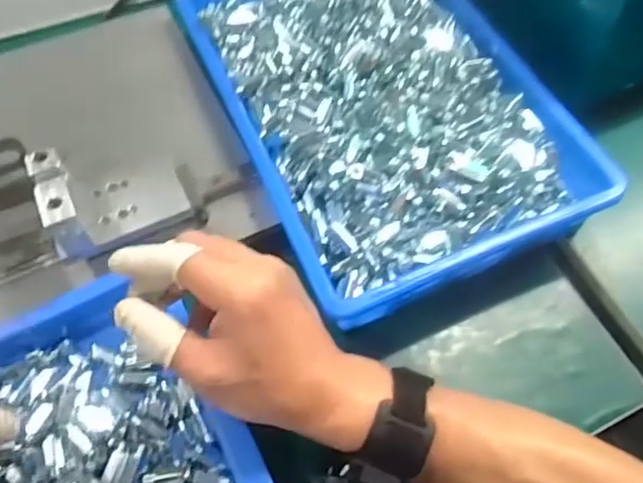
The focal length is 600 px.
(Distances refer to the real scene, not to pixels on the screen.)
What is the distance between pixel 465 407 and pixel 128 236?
25.0cm

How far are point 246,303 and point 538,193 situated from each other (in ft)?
0.856

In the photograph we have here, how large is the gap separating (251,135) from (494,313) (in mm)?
234

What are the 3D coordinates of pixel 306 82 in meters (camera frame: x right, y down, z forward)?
(-0.011, -0.129, 0.481)

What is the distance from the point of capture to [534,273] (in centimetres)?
46.8

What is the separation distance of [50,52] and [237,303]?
0.390 metres

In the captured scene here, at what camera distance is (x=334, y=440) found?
0.338m

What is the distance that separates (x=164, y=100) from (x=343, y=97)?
6.77 inches

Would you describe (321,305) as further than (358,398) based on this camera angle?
Yes

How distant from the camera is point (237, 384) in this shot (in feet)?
1.080

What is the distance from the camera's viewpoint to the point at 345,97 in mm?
485

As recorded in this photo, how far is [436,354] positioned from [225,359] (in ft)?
0.615

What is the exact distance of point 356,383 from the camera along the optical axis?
351mm

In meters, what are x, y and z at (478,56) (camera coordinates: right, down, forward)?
(0.139, -0.163, 0.512)

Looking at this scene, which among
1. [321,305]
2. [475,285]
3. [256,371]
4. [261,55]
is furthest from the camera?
[261,55]

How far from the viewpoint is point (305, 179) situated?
47.0 cm

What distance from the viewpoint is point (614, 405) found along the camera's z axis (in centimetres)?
40.4

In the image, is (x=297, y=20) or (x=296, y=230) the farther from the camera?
(x=297, y=20)

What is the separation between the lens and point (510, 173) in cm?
45.4

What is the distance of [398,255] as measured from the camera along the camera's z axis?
1.442 ft

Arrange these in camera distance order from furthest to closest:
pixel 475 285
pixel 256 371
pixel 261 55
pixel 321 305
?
1. pixel 261 55
2. pixel 475 285
3. pixel 321 305
4. pixel 256 371

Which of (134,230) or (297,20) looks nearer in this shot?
(134,230)

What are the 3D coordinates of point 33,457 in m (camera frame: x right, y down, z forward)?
(-0.180, 0.135, 0.399)
